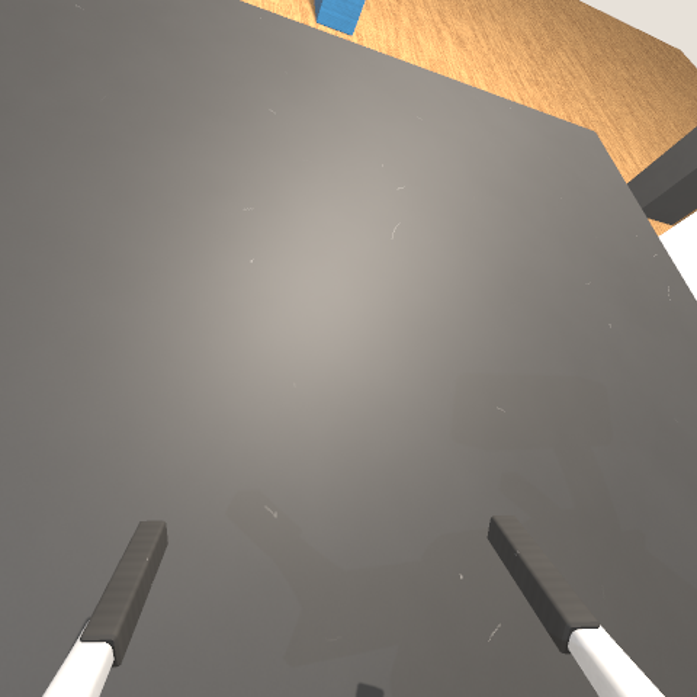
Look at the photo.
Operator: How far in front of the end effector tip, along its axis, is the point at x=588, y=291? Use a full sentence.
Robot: Along the tool axis, the point at x=588, y=291 sits beyond the tool tip by 16.1 centimeters.
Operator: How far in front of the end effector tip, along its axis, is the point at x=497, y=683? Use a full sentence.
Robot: Along the tool axis, the point at x=497, y=683 sits beyond the tool tip by 0.9 centimeters.
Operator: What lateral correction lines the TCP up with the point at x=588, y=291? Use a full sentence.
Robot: Centering the tool tip on the point at x=588, y=291 calls for a sideways translation of 17.5 centimeters to the right.
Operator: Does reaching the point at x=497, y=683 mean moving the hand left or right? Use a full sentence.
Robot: In the photo, the point at x=497, y=683 is found to the right of the gripper.
